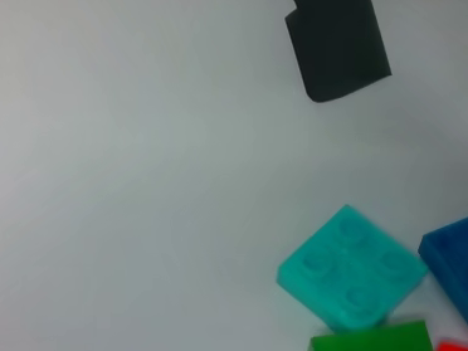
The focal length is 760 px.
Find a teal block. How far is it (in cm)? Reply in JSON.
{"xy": [350, 273], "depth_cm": 21.8}
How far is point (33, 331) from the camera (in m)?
0.219
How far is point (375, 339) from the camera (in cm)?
20.5
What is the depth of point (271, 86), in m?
0.267
